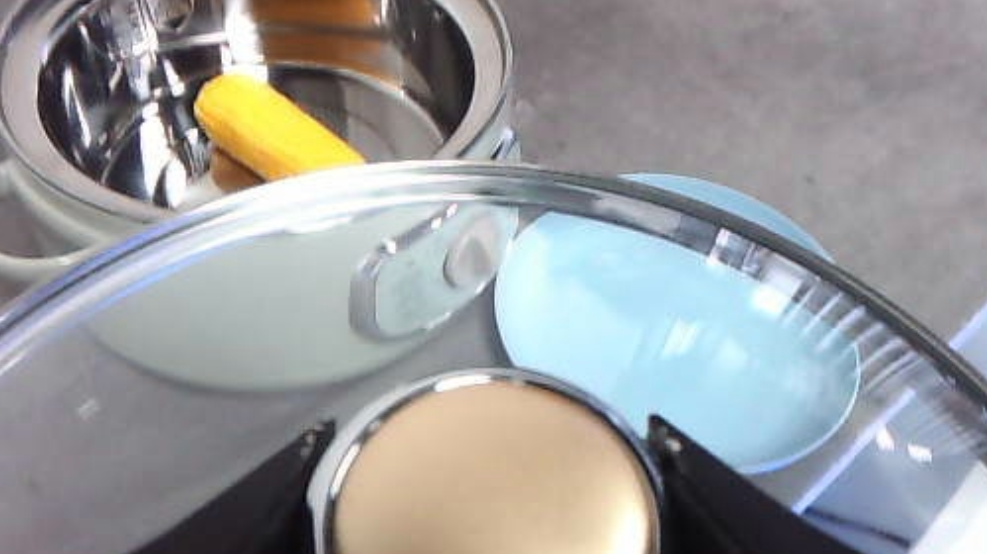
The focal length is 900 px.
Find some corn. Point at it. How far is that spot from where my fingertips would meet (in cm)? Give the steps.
Where the fingertips would meet: at (488, 447), depth ≈ 13.3 cm
Corn: at (248, 117), depth ≈ 47.0 cm
Forward = object depth − fingertip depth = 47.0 − 13.3 = 33.7 cm
Right of the fingertips ≈ -12.6 cm
Down from the fingertips ≈ -10.5 cm
Straight-line distance = √(forward² + right² + down²) = √(33.7² + (-12.6)² + (-10.5)²) = 37.5 cm
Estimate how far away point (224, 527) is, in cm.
9.6
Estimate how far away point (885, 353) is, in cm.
17.9
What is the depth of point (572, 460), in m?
0.10
